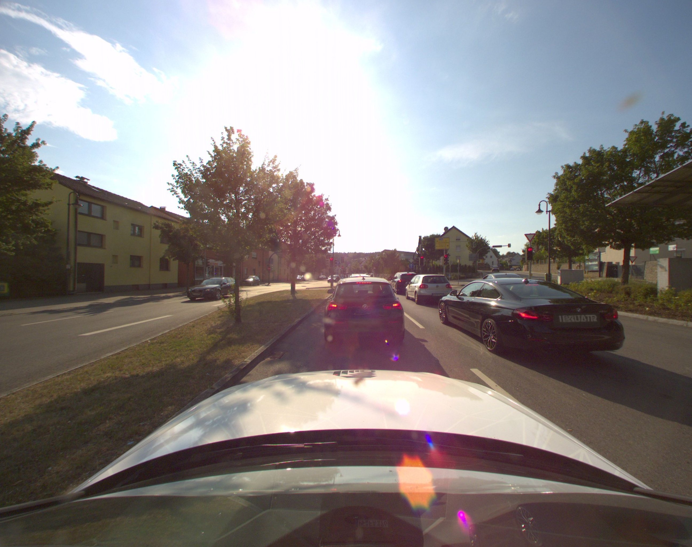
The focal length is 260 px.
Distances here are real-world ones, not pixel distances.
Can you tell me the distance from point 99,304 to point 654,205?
27259mm

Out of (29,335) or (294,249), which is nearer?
(29,335)

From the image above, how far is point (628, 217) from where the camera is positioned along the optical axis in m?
12.7

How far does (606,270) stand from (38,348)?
2024 inches

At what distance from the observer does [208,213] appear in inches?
251

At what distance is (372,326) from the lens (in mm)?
5146

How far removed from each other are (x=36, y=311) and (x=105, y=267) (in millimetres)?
9938

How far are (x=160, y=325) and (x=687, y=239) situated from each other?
21.2 metres

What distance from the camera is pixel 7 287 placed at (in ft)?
47.4

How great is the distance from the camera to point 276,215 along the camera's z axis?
7.24 metres

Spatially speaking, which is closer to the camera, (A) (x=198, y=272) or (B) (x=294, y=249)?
(B) (x=294, y=249)

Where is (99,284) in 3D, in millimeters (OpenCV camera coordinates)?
(-19247, 947, 19806)

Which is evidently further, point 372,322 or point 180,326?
point 180,326

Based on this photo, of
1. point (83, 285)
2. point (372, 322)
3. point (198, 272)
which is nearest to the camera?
point (372, 322)

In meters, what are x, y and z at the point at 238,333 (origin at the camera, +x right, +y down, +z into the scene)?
(-2.70, 1.45, 6.19)

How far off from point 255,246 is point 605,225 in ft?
54.8

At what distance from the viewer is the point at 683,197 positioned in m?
10.00

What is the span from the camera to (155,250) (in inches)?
987

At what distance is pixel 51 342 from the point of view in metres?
6.09

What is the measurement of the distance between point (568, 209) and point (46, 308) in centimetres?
2639

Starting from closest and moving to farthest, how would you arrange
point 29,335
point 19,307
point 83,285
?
point 29,335 → point 19,307 → point 83,285

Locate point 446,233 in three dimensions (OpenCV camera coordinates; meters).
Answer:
(25.72, -10.12, 69.38)

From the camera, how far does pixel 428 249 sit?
52973 millimetres
